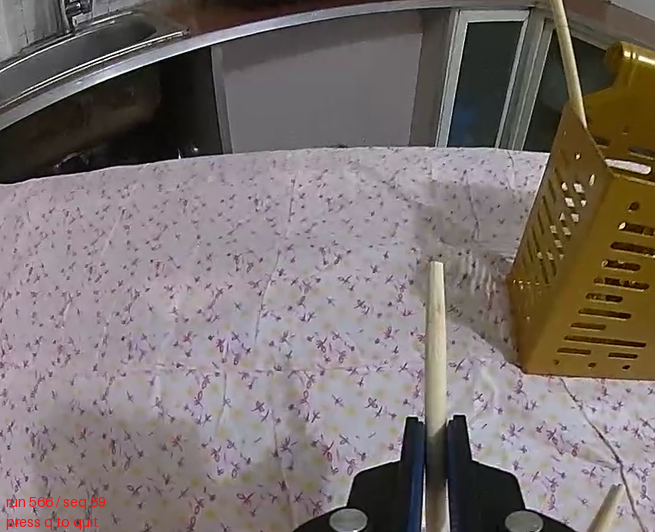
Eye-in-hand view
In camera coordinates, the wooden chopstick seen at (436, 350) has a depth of 5.2 inches.
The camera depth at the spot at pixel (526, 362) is 9.0 inches.
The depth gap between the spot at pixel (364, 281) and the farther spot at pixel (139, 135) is 23.9 inches.
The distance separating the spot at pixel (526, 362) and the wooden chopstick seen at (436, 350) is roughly 4.9 inches.
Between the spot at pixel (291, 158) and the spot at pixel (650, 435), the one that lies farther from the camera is the spot at pixel (291, 158).
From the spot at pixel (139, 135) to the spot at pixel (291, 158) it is 25.2 inches.
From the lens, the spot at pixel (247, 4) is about 33.8 inches away.
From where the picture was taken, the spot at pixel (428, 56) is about 43.4 inches away.
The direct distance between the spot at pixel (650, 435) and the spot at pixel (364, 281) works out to 7.5 inches.
